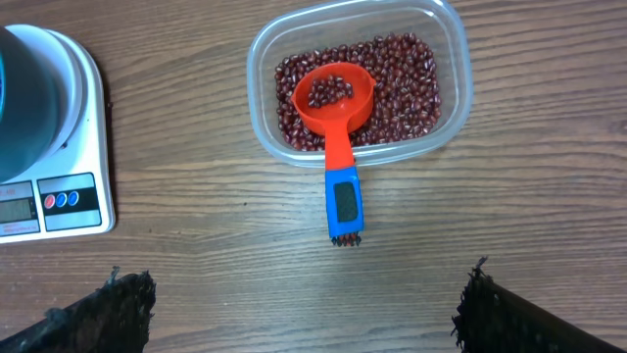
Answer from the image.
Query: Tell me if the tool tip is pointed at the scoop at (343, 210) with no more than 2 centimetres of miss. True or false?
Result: false
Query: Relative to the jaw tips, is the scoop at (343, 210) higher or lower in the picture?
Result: The scoop at (343, 210) is higher in the picture.
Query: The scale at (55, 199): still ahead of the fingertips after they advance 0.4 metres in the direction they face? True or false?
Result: false
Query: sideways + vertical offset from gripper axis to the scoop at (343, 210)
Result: To center the scoop at (343, 210) on the tool axis, the gripper moves 0.020 metres right and 0.033 metres down.
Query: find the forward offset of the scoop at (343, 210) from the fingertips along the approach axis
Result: It's 0.102 metres.
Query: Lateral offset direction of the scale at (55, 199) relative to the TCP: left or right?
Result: Left, that's it.
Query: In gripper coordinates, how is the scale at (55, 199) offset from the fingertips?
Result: Shift 0.266 metres left, 0.087 metres down and 0.212 metres forward.
